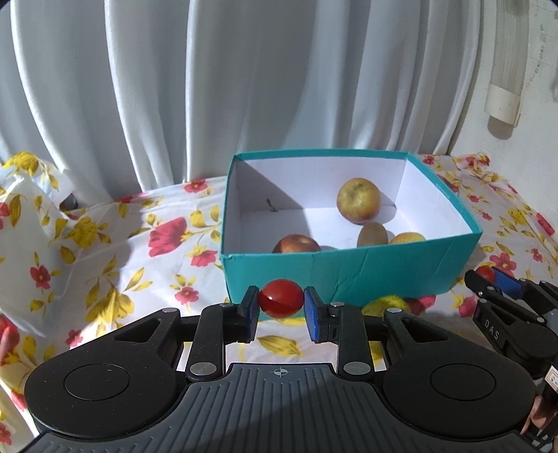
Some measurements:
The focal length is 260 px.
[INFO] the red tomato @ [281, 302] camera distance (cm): 13
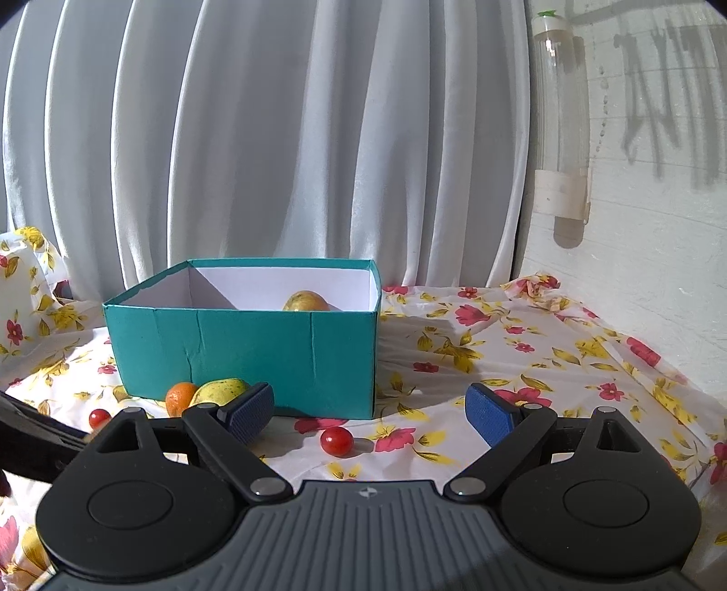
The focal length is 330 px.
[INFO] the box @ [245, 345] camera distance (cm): 28
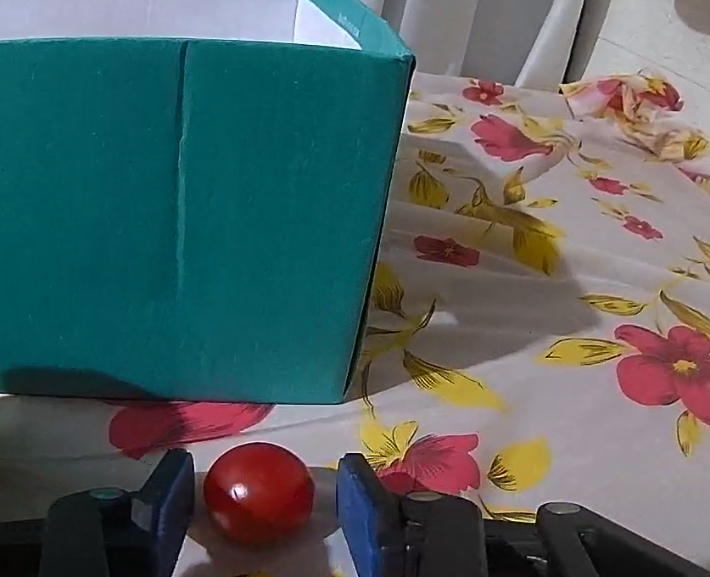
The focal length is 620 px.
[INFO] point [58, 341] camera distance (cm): 16
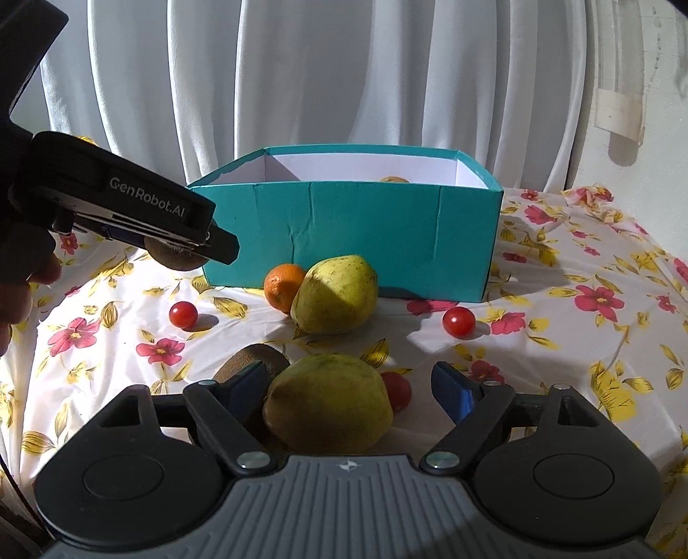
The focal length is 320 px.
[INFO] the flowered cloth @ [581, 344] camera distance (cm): 23
